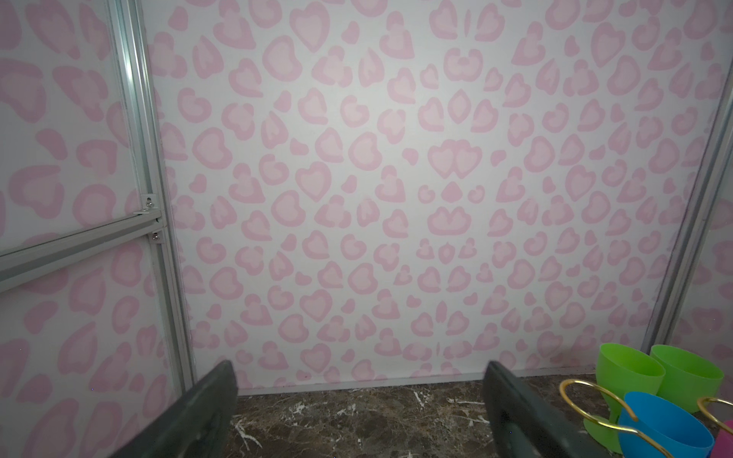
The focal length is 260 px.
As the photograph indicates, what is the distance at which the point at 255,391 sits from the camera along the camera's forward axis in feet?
1.97

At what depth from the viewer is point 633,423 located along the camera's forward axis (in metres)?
0.37

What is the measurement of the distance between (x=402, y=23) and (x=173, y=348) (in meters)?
0.78

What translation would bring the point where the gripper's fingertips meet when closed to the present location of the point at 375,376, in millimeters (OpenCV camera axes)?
(49, 298, 555)

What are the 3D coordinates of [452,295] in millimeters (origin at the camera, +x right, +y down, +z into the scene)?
(234, 152, 622)

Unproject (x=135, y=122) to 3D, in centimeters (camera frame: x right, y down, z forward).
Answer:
(-38.1, -17.2, 44.2)

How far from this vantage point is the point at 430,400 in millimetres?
577

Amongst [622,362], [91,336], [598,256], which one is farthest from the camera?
[598,256]

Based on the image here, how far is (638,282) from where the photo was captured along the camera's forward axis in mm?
659

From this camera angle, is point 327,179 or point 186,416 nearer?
point 186,416

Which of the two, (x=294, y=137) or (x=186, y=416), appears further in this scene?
(x=294, y=137)

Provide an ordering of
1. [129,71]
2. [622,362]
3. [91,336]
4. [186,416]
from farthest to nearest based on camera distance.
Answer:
[622,362], [129,71], [91,336], [186,416]

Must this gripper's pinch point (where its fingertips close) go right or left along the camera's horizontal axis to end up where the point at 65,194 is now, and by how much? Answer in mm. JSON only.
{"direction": "left", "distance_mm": 391}

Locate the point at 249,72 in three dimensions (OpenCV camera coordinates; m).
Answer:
(-0.199, -0.273, 0.478)

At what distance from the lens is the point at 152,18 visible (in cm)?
44.1

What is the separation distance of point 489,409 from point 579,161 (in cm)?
69.9

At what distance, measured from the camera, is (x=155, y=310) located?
0.51 metres

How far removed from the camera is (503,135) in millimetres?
553

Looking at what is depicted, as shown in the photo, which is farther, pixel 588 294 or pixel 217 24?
pixel 588 294

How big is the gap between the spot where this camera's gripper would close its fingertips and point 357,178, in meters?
0.47

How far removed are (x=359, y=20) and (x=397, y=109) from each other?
163 millimetres

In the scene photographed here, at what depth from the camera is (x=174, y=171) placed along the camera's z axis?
499 millimetres

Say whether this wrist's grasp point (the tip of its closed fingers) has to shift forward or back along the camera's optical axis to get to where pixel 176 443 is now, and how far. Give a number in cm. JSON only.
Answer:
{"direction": "back", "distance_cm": 2.9}

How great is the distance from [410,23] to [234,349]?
0.75 metres

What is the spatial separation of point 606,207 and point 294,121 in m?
0.74

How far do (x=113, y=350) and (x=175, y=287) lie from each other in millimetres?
134

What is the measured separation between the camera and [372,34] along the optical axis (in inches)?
19.21
